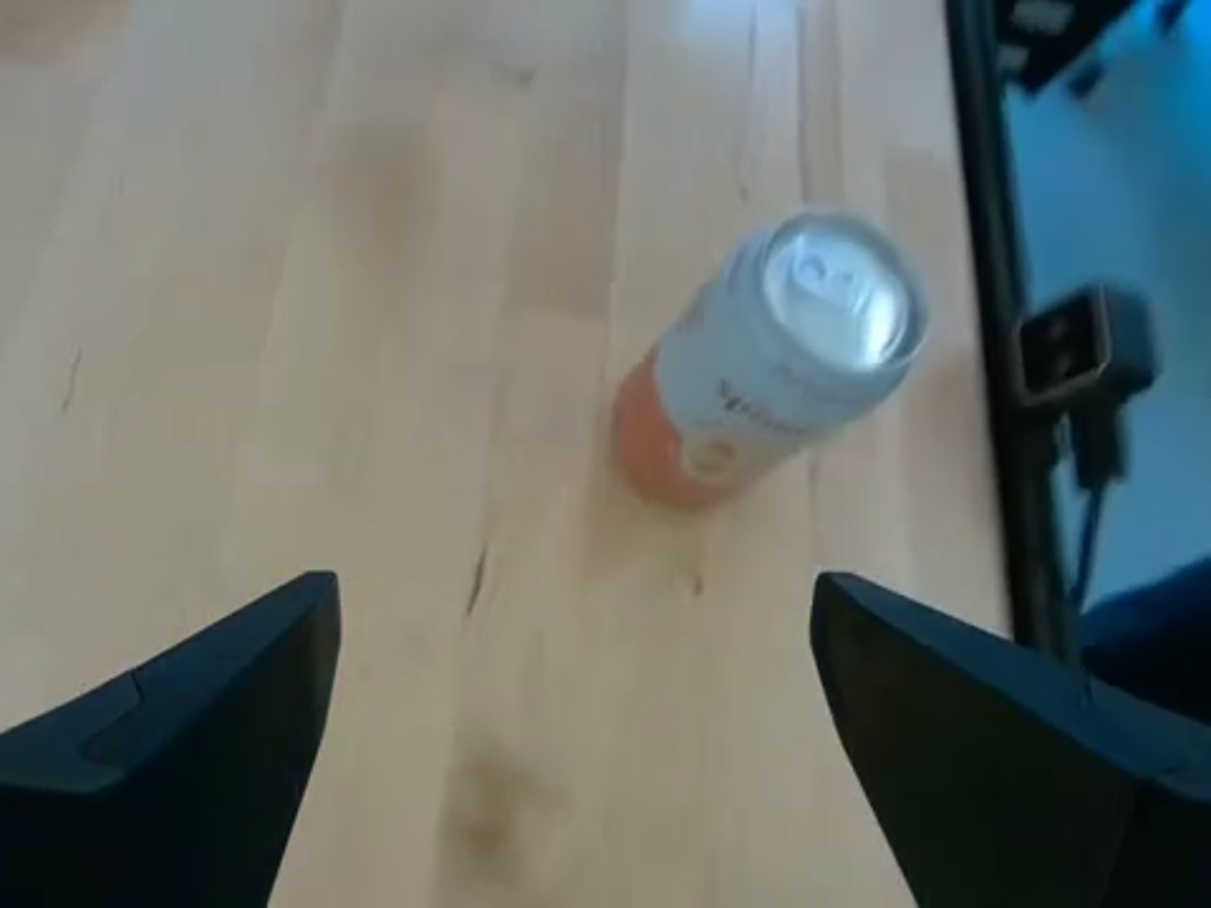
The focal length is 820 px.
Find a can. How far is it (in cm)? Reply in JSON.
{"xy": [788, 349], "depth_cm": 22.9}
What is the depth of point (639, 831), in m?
0.293
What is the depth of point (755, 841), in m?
0.299
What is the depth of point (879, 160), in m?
0.422
